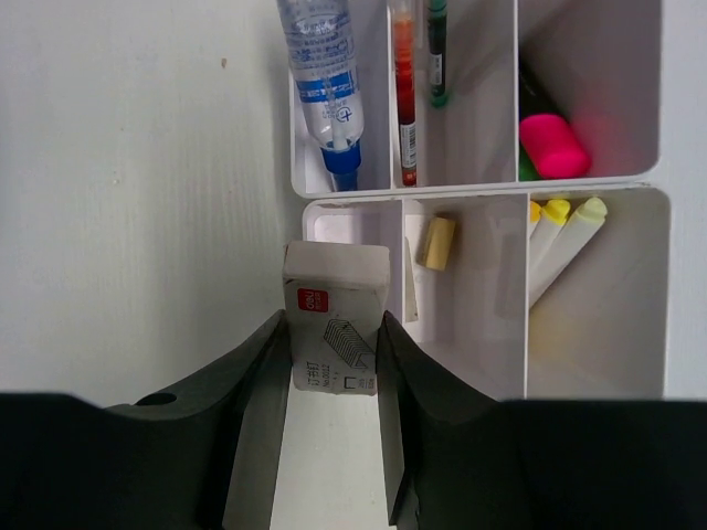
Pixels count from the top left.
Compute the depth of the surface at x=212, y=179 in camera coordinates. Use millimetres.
286 millimetres
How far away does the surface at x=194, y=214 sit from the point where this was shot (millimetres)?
287 millimetres
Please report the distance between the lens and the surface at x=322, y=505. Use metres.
0.304 metres
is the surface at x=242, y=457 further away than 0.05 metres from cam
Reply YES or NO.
YES
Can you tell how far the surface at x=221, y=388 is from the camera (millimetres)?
81 millimetres
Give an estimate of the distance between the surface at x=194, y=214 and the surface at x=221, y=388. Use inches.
9.0 inches
